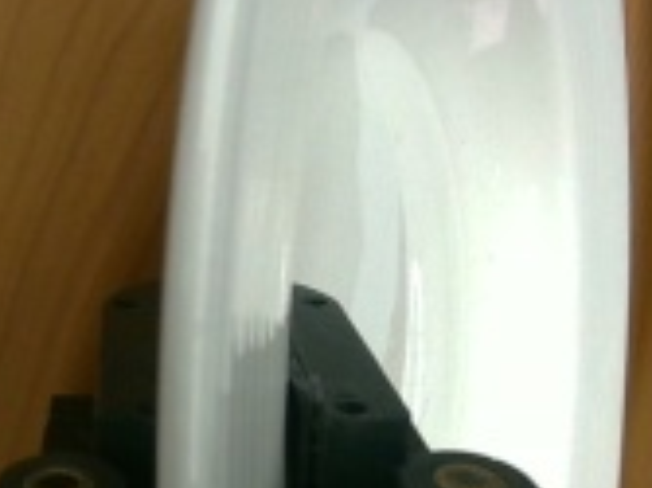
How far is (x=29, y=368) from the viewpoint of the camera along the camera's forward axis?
0.150m

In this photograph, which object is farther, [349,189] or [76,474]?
[349,189]

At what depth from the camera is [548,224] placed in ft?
0.603

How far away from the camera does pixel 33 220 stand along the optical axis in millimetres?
156

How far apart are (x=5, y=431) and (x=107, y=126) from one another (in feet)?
0.211

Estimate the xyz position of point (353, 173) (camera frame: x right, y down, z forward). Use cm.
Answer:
(0.4, -1.3, 17.1)

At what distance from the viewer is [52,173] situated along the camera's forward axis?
6.31 inches

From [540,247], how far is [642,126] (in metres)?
0.101

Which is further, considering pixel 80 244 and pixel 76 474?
pixel 80 244

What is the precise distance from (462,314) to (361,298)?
22 mm

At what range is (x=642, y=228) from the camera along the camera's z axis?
0.255 metres

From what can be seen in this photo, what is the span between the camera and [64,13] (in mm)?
169

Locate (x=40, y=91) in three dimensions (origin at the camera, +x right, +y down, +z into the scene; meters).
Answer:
(-0.056, -0.030, 0.162)

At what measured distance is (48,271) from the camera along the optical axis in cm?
15.6

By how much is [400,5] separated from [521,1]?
2.5cm

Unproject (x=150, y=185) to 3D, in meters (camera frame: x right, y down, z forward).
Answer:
(-0.036, -0.012, 0.172)

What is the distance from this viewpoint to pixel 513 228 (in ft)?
0.598

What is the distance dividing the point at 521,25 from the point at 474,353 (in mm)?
66

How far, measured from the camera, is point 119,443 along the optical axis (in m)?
0.076
